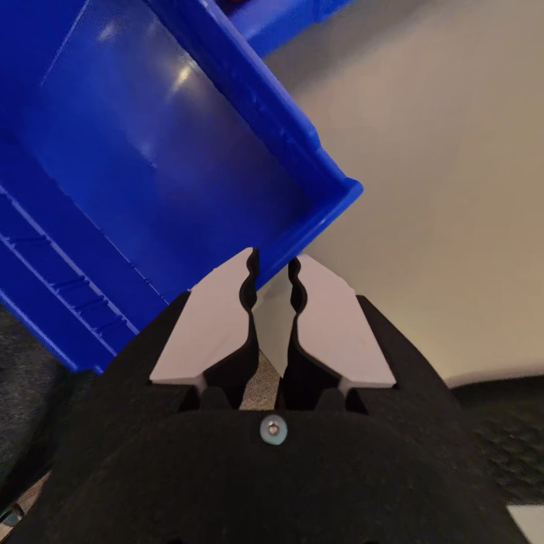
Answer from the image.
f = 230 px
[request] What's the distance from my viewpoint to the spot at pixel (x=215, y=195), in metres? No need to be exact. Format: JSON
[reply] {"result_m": 0.21}
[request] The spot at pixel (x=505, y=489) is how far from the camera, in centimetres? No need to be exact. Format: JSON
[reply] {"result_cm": 21}
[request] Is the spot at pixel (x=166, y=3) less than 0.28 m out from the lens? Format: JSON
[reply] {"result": true}
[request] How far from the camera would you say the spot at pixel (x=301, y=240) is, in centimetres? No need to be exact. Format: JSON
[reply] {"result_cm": 12}
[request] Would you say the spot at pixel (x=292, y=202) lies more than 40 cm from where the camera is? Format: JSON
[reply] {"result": false}
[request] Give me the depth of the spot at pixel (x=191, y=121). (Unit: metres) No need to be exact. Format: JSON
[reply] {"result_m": 0.20}
